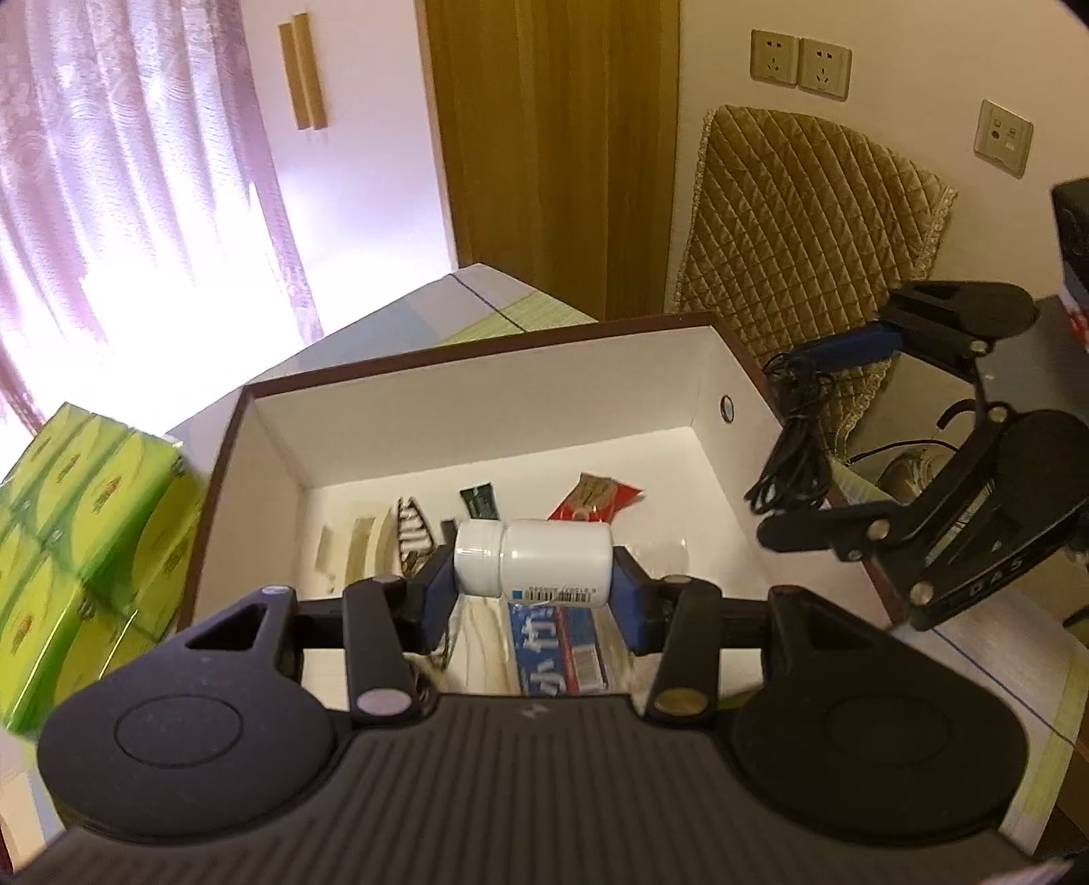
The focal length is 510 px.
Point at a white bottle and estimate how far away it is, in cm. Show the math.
Location: (545, 559)
Endpoints: (530, 603), (535, 519)
Size in the image = √((535 − 530)² + (603 − 519)²) = 84 px
Real size ≈ 2.5 cm
Distance from the camera = focal length × real size / size in the image = 510 × 2.5 / 84 = 15.2 cm
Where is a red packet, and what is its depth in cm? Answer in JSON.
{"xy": [593, 501], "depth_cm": 34.4}
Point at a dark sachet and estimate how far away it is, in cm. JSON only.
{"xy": [480, 501], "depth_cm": 37.6}
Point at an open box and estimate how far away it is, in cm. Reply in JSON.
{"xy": [477, 355], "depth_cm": 33.2}
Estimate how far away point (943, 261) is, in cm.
54.7
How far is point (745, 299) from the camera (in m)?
0.807
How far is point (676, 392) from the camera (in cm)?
38.7
